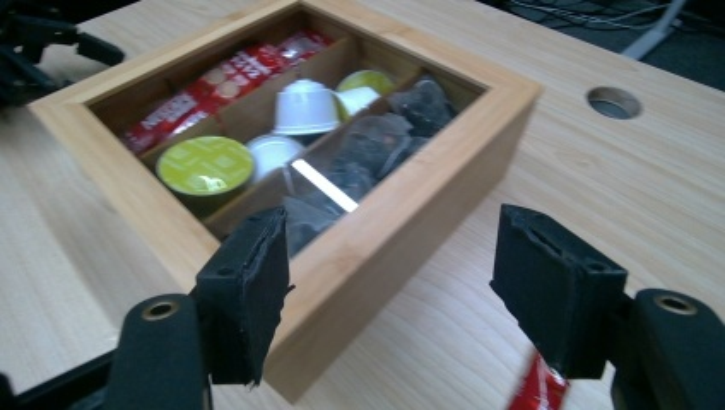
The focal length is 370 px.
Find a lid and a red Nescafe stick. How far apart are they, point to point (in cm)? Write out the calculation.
Lid: at (204, 166), depth ≈ 21.9 cm
Red Nescafe stick: at (542, 390), depth ≈ 20.0 cm
Difference across the image ≈ 22.8 cm
Depth difference = 21.9 - 20.0 = 1.9 cm
Distance = √(difference across the image² + depth difference²) = √(22.8² + 1.9²) = 22.9 cm
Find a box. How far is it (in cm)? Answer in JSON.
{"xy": [351, 269], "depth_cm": 16.5}
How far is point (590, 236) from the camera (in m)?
0.267
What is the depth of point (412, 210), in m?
0.184
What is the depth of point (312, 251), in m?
0.168
